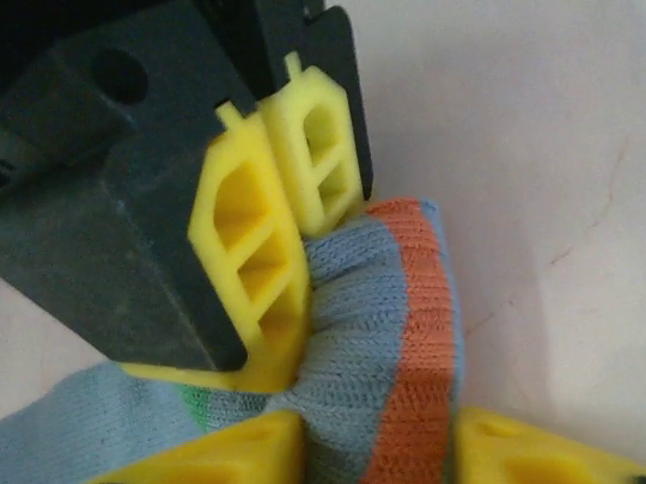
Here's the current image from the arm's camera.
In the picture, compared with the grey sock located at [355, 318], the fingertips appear lower.
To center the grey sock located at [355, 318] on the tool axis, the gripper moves 0.4 cm left and 2.5 cm up.
